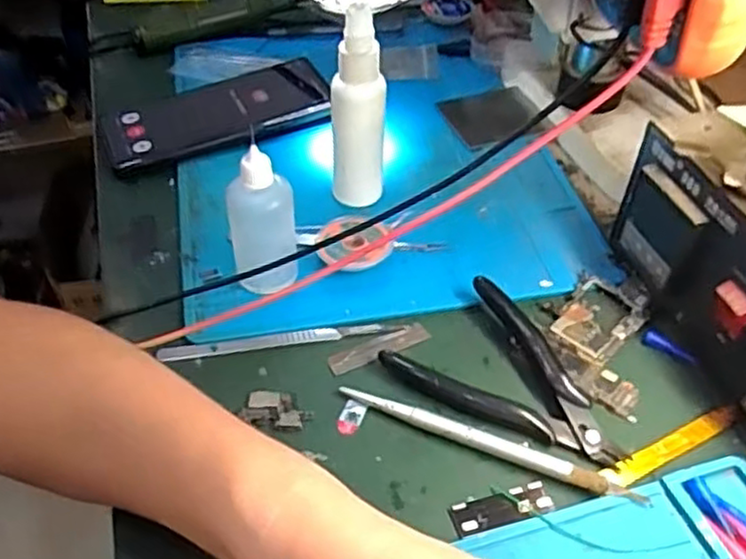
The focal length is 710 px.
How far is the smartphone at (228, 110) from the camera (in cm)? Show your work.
Opposite edges: (105, 152), (327, 84)
Actual size across the view ≈ 17.0 cm
Size in pixels = √((327 − 105)² + (152 − 84)²) = 232 px
Depth = focal length × actual size ÷ size in pixels = 710 × 17.0 ÷ 232 = 52.0 cm
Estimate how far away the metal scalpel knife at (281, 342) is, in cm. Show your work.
Opposite edges: (158, 357), (407, 325)
Actual size across the view ≈ 13.6 cm
Size in pixels = √((407 − 158)² + (357 − 325)²) = 251 px
Depth = focal length × actual size ÷ size in pixels = 710 × 13.6 ÷ 251 = 38.5 cm
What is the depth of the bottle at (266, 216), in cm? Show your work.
Opposite edges: (252, 138), (271, 293)
Actual size across the view ≈ 8.4 cm
Size in pixels = √((271 − 252)² + (293 − 138)²) = 156 px
Depth = focal length × actual size ÷ size in pixels = 710 × 8.4 ÷ 156 = 38.2 cm
